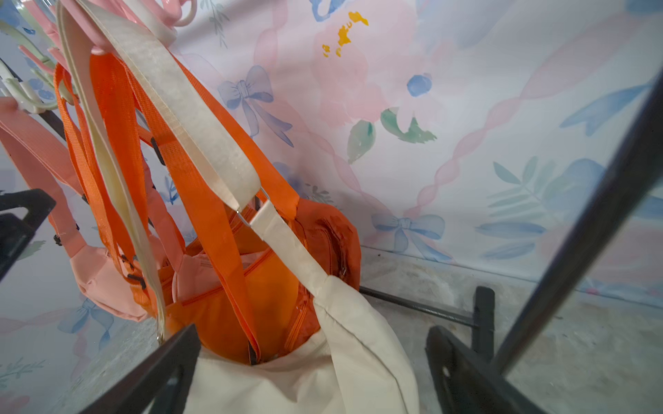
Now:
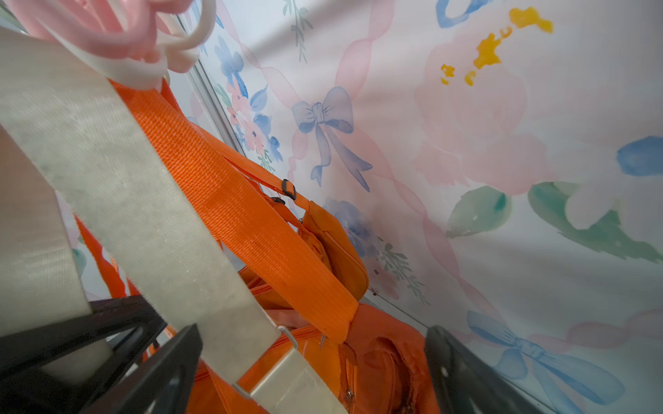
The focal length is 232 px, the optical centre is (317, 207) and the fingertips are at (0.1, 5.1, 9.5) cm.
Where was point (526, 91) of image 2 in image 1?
[365, 58]
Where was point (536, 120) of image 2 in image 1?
[374, 74]
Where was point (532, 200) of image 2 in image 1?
[383, 122]
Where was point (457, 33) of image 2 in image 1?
[326, 25]
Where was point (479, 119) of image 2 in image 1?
[348, 77]
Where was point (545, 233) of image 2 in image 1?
[392, 141]
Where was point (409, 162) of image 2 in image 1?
[315, 115]
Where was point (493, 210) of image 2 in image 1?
[367, 135]
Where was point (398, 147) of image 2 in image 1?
[307, 106]
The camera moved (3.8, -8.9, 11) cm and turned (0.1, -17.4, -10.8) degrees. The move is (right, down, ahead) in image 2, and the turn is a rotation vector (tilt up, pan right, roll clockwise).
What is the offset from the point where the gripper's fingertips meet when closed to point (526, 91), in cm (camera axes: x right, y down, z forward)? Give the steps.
Match in image 1: (365, 58)
Lens distortion: small
With the camera's turn undone = (365, 58) rotated by (-0.1, 17.4, 10.8) degrees = (478, 58)
Disparity in x = 478 - 526 = -48 px
Pixels from centre = 478 - 317 = 161 px
Depth = (focal length * move right - pixels from centre * move ahead) / disparity = (232 * 3.8 - 161 * 11) / (-48) = (881.6 - 1771) / (-48) = -889.4 / (-48) = 18.5 cm
Right of the camera ~ 16.8 cm
Down from the camera ~ -8.6 cm
Offset = (right, down, depth) - fingertips = (16.8, -8.6, 18.5) - (0.1, 5.1, 9.5) = (16.7, -13.7, 9.0) cm
If I closed now, would that point be between the fingertips? no
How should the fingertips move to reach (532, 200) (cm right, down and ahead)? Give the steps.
Match in image 1: (383, 122)
Lens distortion: small, but non-square pixels can throw off triangulation
Depth ~ 21.3 cm
Right of the camera ~ 19.9 cm
Down from the camera ~ -0.6 cm
Offset = (right, down, depth) - fingertips = (19.9, -0.6, 21.3) - (0.1, 5.1, 9.5) = (19.8, -5.7, 11.8) cm
If I closed now, would that point be between the fingertips? no
